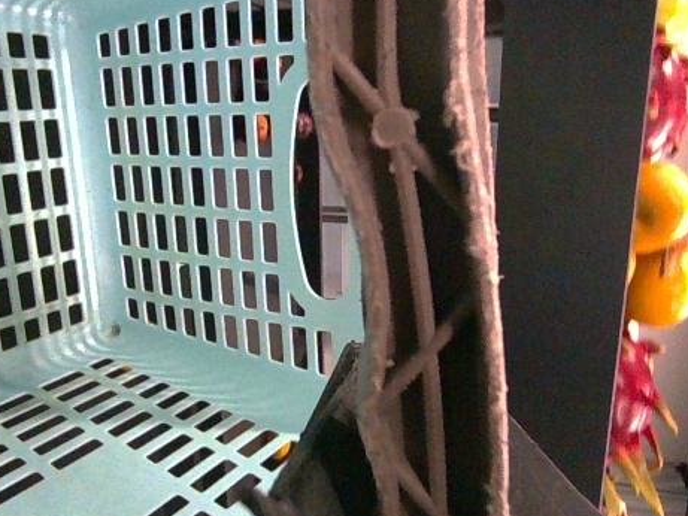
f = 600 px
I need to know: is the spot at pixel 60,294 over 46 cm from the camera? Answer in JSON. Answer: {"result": false}
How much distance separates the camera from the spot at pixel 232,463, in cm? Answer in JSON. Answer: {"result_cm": 28.8}
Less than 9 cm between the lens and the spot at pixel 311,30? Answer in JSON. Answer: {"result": true}
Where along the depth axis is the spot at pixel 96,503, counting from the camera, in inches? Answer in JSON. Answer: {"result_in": 10.2}
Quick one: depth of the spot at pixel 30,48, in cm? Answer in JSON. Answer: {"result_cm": 32.0}
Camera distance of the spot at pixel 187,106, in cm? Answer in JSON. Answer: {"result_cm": 32.1}
